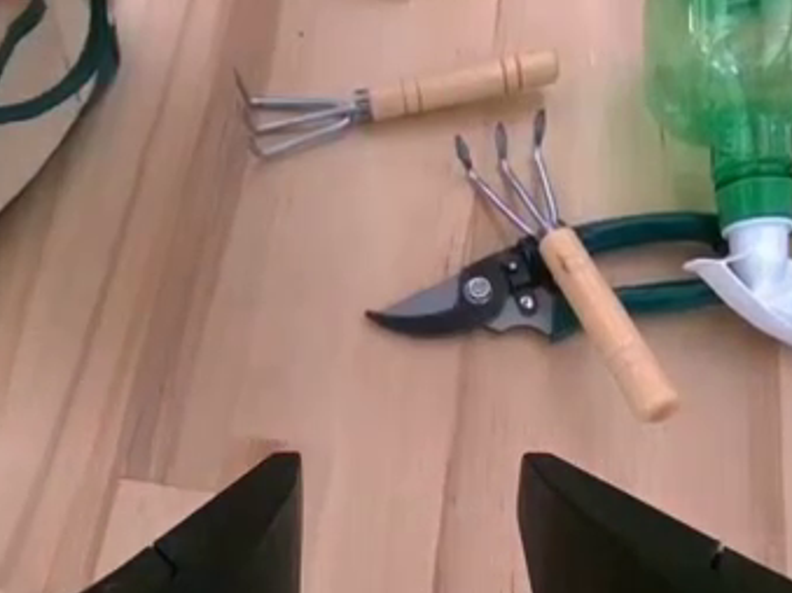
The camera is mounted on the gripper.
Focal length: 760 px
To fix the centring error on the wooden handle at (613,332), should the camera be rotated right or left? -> right
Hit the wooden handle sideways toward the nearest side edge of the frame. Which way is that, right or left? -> right
